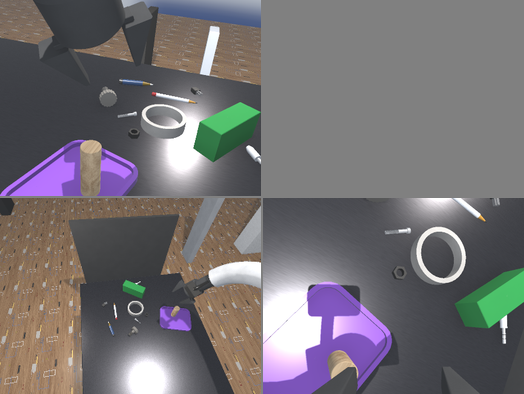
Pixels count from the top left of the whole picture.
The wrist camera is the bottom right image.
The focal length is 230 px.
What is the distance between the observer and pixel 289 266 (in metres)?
0.314

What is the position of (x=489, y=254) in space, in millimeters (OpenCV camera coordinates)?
(186, -80, 424)

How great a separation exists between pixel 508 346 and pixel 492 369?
0.058 m

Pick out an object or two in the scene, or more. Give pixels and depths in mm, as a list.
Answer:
- nut [402, 271]: 358 mm
- bolt [398, 231]: 359 mm
- cylinder [339, 363]: 242 mm
- block [497, 298]: 345 mm
- tray [308, 349]: 310 mm
- plug [504, 326]: 407 mm

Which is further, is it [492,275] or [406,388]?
[492,275]

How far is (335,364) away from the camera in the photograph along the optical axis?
0.245 meters

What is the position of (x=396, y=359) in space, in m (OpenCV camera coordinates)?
(0.005, 0.100, 0.350)

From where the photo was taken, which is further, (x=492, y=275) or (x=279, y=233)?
(x=492, y=275)

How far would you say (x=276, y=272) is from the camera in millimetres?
309

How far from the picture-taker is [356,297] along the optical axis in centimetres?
33.8

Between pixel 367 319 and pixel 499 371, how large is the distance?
273 mm

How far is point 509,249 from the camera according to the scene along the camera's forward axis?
44.0 cm

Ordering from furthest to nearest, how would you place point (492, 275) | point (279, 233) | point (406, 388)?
point (492, 275) > point (406, 388) > point (279, 233)

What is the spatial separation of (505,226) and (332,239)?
0.334 meters

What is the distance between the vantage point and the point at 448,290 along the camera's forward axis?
0.389m

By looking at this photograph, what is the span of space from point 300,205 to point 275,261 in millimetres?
84

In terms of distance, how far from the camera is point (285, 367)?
301mm

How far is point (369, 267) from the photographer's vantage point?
34.8 centimetres
